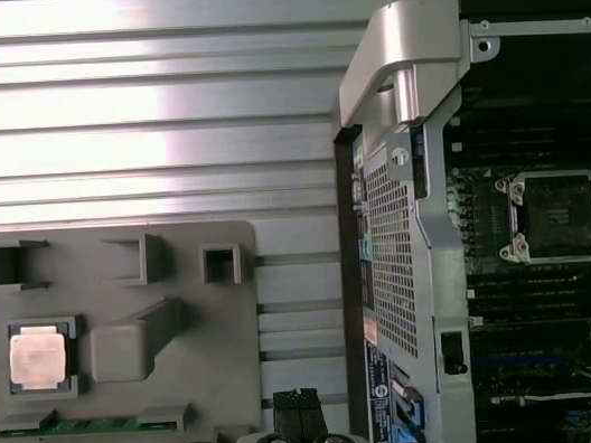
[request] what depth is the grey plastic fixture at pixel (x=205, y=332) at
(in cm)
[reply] around 36.1 cm
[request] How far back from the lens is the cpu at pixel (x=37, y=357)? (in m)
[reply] around 0.334 m
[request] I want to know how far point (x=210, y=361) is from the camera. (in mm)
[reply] around 360 mm
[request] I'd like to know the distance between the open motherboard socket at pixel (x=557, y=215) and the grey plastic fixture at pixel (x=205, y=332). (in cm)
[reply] around 30.3 cm
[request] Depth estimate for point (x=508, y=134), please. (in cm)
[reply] around 37.2 cm
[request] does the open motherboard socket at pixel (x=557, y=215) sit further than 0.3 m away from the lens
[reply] yes
